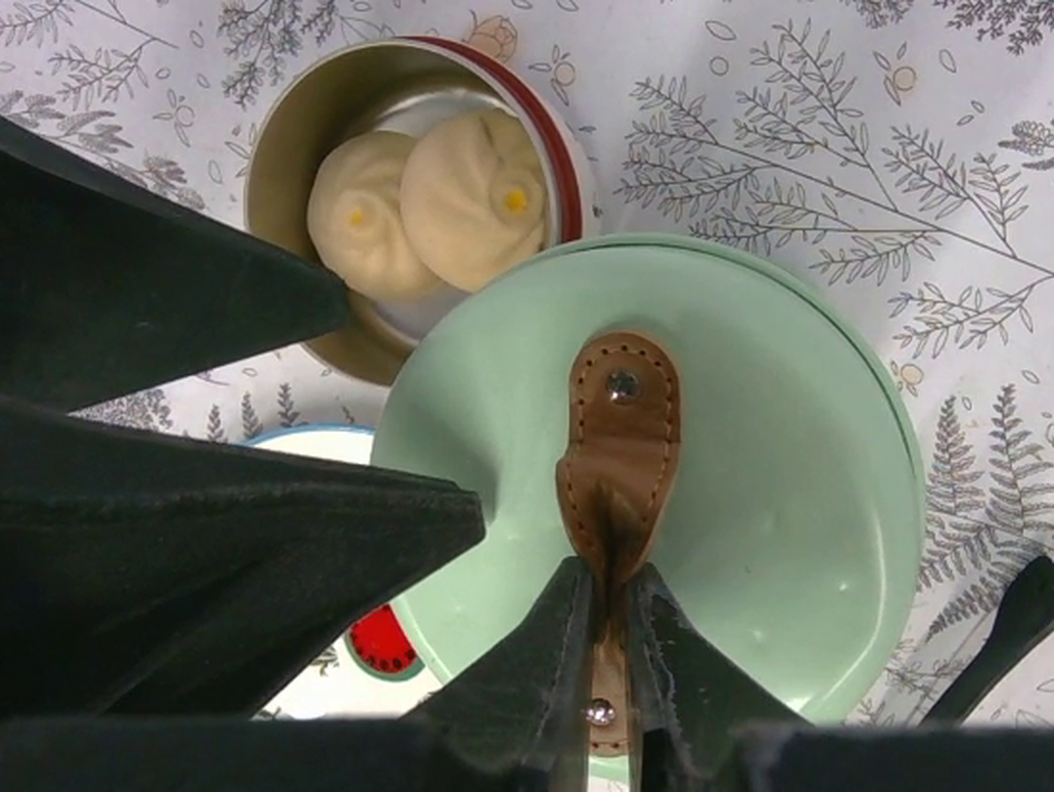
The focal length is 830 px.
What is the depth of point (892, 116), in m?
0.278
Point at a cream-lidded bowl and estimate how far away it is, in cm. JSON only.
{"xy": [395, 85], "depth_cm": 29.1}
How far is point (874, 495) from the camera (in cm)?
14.1
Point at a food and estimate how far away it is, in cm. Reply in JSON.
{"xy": [355, 229], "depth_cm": 28.2}
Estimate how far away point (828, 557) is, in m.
0.143
